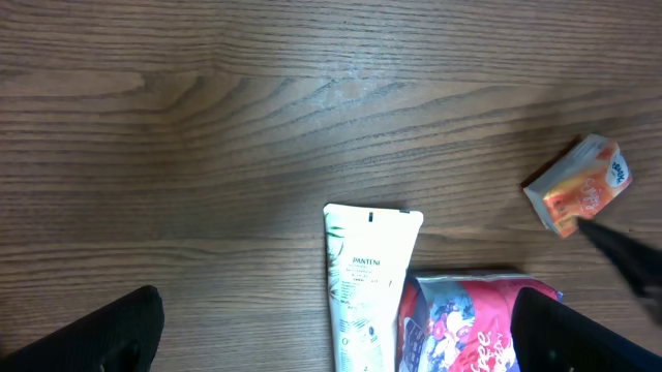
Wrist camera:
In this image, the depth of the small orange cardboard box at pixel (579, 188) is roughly 26 cm.
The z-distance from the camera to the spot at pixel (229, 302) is 28 cm.
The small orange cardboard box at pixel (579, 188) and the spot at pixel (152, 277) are 34 cm apart.
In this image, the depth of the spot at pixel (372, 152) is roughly 26 cm.
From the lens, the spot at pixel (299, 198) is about 26 cm away.
